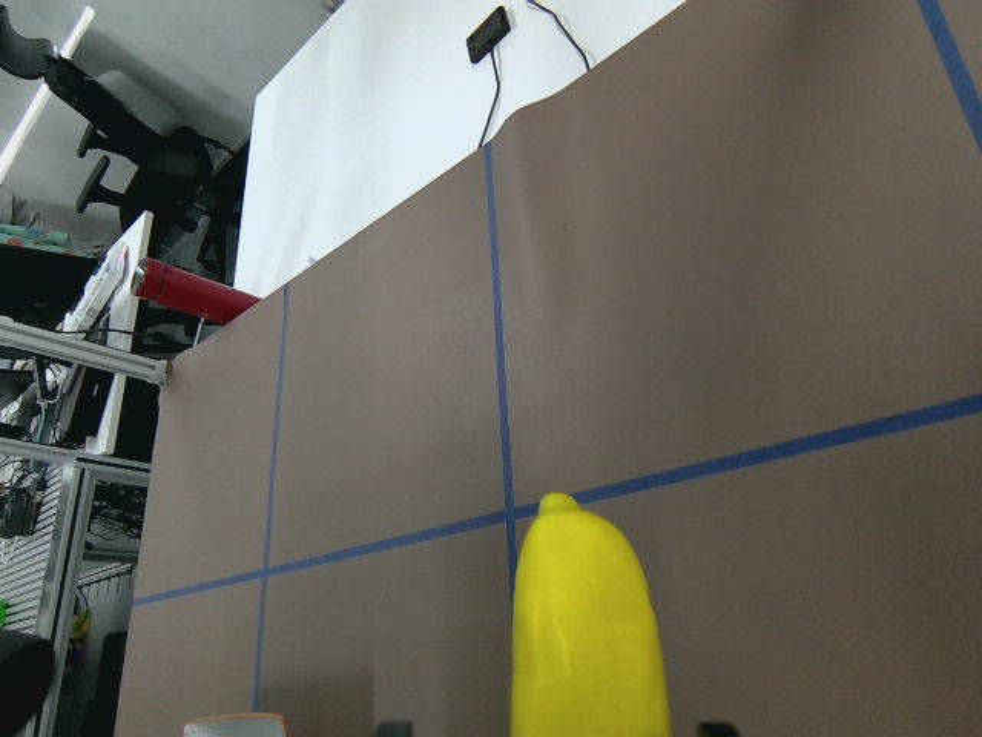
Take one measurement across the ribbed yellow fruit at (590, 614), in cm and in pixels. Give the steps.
True size ~ 3.6 cm
Opposite edges: (514, 614), (654, 614)
Size in the image = 654 - 514 = 140 px
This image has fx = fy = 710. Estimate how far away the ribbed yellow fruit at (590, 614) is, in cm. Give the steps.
Distance = focal length * true size / size in the image = 710 * 3.6 / 140 = 18.3 cm
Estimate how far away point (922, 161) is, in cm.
44.2
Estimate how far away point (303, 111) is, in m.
1.392
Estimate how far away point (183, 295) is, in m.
1.123
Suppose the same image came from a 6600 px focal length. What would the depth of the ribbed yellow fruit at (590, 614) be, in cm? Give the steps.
Distance = focal length * true size / size in the image = 6600 * 3.6 / 140 = 169.7 cm
